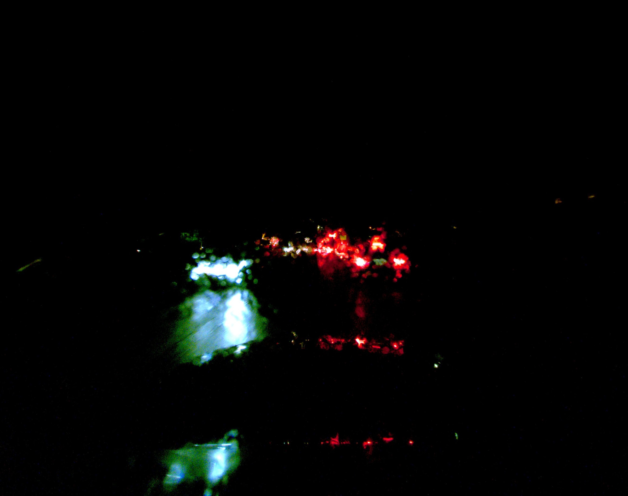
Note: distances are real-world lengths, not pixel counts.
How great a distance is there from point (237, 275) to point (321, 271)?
5.52m

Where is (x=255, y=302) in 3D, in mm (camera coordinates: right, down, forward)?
(-1821, 1578, 6748)

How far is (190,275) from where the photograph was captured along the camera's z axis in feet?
44.7

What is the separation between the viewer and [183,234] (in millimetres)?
49211

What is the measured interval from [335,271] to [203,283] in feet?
24.5

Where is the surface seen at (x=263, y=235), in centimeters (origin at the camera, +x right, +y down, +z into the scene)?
(-1366, -284, 5896)

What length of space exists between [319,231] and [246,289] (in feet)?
184

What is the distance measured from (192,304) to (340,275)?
7.79 meters

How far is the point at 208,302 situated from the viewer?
672cm

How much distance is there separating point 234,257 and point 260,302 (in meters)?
6.86

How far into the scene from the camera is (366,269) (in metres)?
9.26

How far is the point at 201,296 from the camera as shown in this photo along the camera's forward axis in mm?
7574

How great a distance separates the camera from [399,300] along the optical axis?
21.9 ft

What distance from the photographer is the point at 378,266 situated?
9.27 meters

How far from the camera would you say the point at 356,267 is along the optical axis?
31.4 ft

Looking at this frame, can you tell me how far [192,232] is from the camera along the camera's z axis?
5027 cm

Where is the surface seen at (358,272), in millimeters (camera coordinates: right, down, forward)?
(1595, 1033, 9364)
